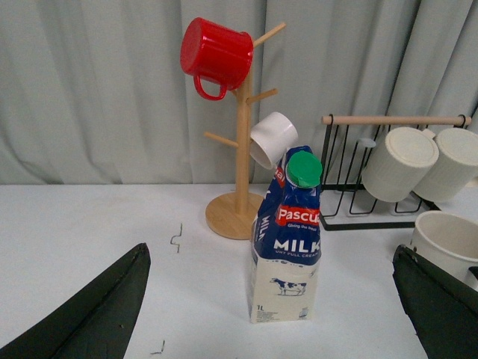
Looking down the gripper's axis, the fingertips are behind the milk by 0.135 metres.
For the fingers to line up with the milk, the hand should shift 0.036 metres right.
